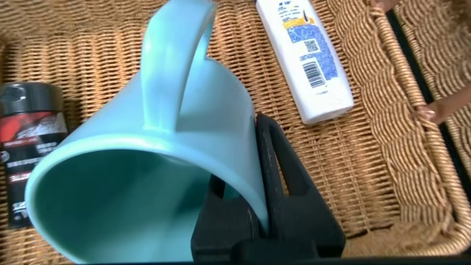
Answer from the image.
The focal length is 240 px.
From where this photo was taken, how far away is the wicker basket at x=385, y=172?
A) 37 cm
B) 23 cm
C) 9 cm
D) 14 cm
B)
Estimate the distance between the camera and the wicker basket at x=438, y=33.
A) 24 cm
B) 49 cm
A)
